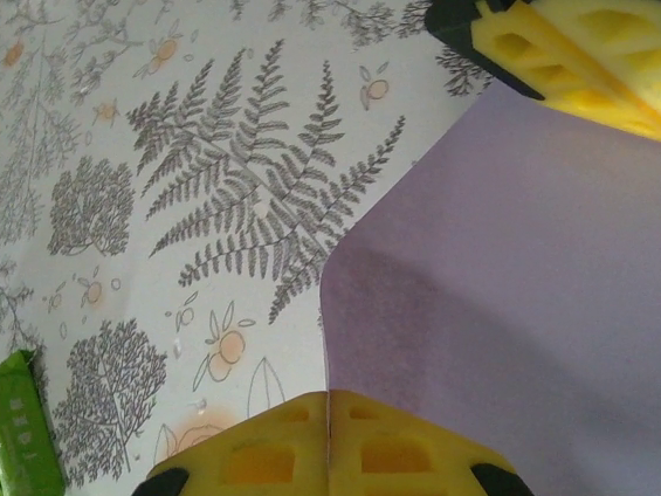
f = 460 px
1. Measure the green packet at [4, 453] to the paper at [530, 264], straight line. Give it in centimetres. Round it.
20 centimetres
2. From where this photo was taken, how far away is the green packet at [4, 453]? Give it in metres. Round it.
0.17 metres
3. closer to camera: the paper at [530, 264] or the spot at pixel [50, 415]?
The paper at [530, 264]
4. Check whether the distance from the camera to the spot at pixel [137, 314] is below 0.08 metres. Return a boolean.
False
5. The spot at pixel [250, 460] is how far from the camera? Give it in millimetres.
72 millimetres
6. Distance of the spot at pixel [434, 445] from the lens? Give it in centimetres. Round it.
7 centimetres
